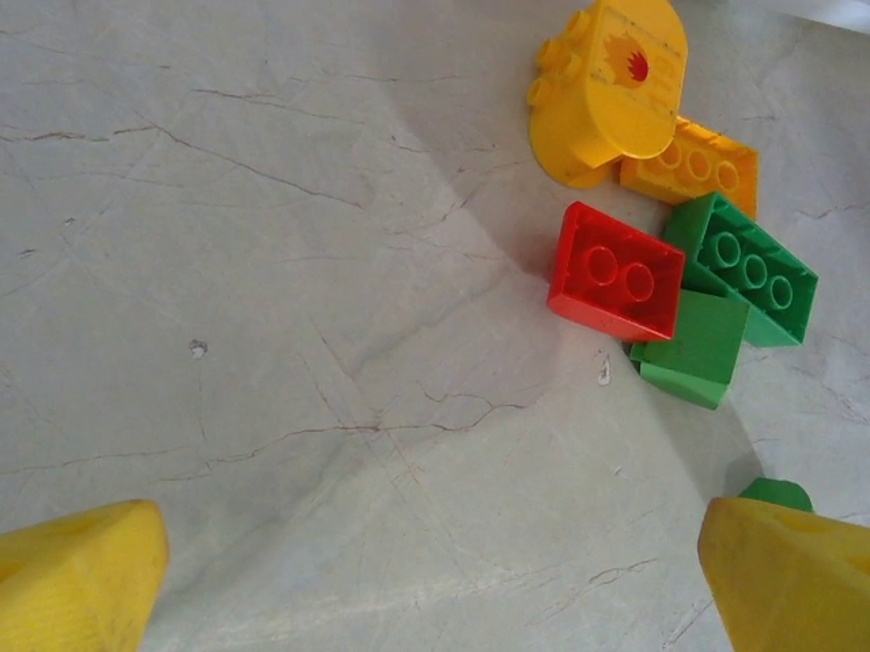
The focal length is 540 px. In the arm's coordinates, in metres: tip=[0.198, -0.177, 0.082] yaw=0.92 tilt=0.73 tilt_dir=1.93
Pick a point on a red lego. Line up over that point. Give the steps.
Red lego: at (617, 277)
Spot straight below the gripper: (330, 482)
Error right in the picture ≈ 0.088 m
Error up in the picture ≈ 0.063 m
Picture right, in the arm's axes = (cos(yaw), sin(yaw)) = (cos(0.92), sin(0.92)) = (0.606, 0.796)
Picture up, in the arm's axes = (-sin(yaw), cos(yaw)) = (-0.796, 0.606)
Move = error right · picture right + error up · picture up = 0.088 · (0.606, 0.796) + 0.063 · (-0.796, 0.606) = (0.003, 0.108) m
New position = tip + move = (0.198, -0.177) + (0.003, 0.108) = (0.201, -0.069) m
Length of the move = √(0.003² + 0.108²) = 0.108 m
Lined up to begin with (within 0.02 m)? 0.108 ≥ 0.02, so no
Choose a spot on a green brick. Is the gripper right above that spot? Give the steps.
Green brick: at (708, 227)
Spot straight below the gripper: (330, 482)
Error right in the picture ≈ 0.139 m
Error up in the picture ≈ 0.088 m
Picture right, in the arm's axes = (cos(yaw), sin(yaw)) = (cos(0.92), sin(0.92)) = (0.606, 0.796)
Picture up, in the arm's axes = (-sin(yaw), cos(yaw)) = (-0.796, 0.606)
Move = error right · picture right + error up · picture up = 0.139 · (0.606, 0.796) + 0.088 · (-0.796, 0.606) = (0.014, 0.164) m
New position = tip + move = (0.198, -0.177) + (0.014, 0.164) = (0.212, -0.013) m
Length of the move = √(0.014² + 0.164²) = 0.165 m
Lined up (within 0.02 m)? 0.165 ≥ 0.02, so no
